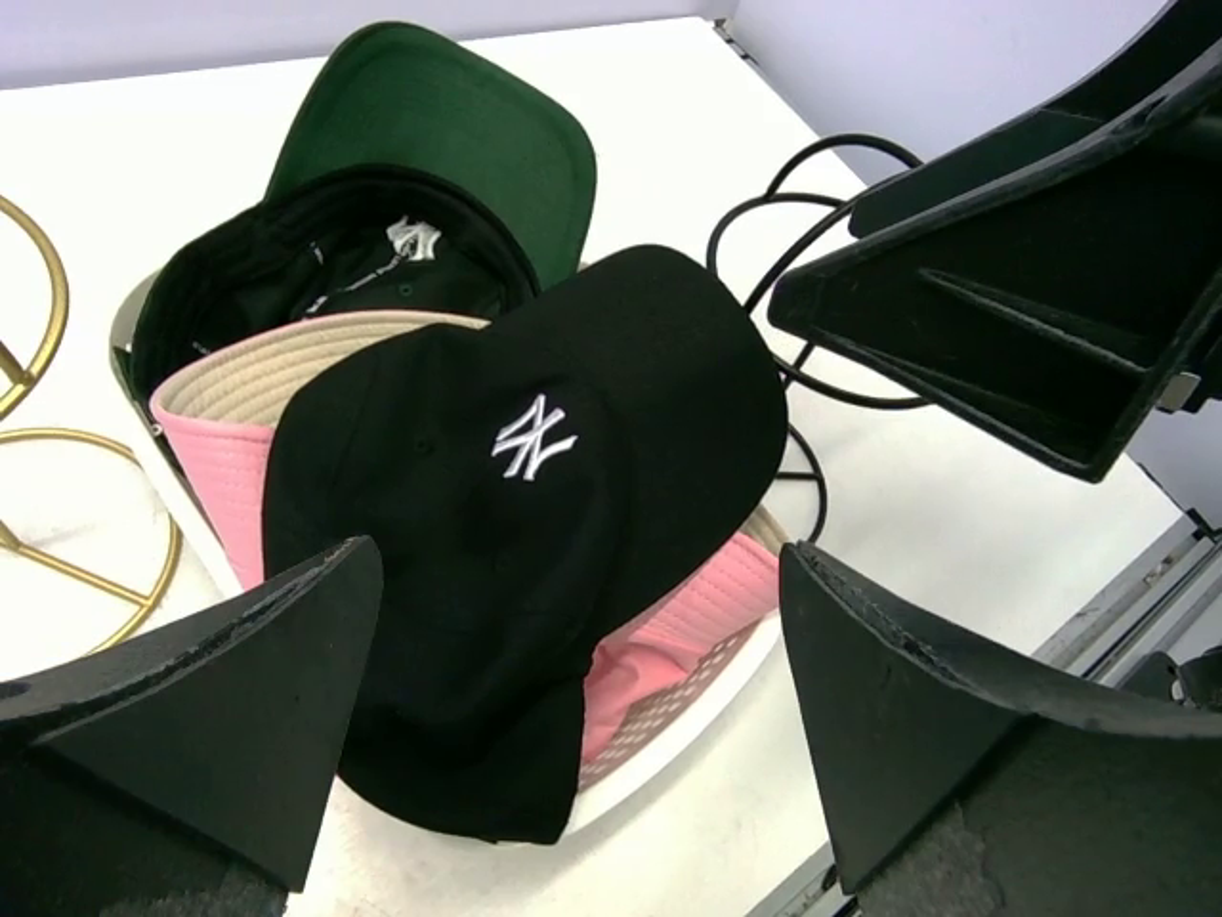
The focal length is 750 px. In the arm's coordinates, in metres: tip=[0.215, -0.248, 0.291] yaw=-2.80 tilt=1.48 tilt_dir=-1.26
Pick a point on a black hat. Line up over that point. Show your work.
Black hat: pixel (545, 467)
Where the gripper would land: (484, 733)
Offset right in the image ≈ 0.011 m
Offset up in the image ≈ 0.099 m
Image right, in the arm's axes = (cos(yaw), sin(yaw)) = (cos(-2.80), sin(-2.80)) = (-0.942, -0.335)
Image up, in the arm's axes = (-sin(yaw), cos(yaw)) = (0.335, -0.942)
Move = offset right * image right + offset up * image up = 0.011 * (-0.942, -0.335) + 0.099 * (0.335, -0.942) = (0.023, -0.097) m
Goal = tip + move = (0.215, -0.248) + (0.023, -0.097) = (0.238, -0.345) m
Length of the move = sqrt(0.023^2 + (-0.097)^2) = 0.100 m
Lined up before moving (within 0.02 m)? 0.100 >= 0.02, so no
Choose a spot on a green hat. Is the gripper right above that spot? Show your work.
Green hat: pixel (401, 96)
Where the gripper would land: (484, 733)
Offset right in the image ≈ -0.080 m
Offset up in the image ≈ 0.314 m
Image right, in the arm's axes = (cos(yaw), sin(yaw)) = (cos(-2.80), sin(-2.80)) = (-0.942, -0.335)
Image up, in the arm's axes = (-sin(yaw), cos(yaw)) = (0.335, -0.942)
Move = offset right * image right + offset up * image up = -0.080 * (-0.942, -0.335) + 0.314 * (0.335, -0.942) = (0.181, -0.269) m
Goal = tip + move = (0.215, -0.248) + (0.181, -0.269) = (0.396, -0.517) m
Length of the move = sqrt(0.181^2 + (-0.269)^2) = 0.324 m
Lined up (within 0.02 m)? 0.324 >= 0.02, so no
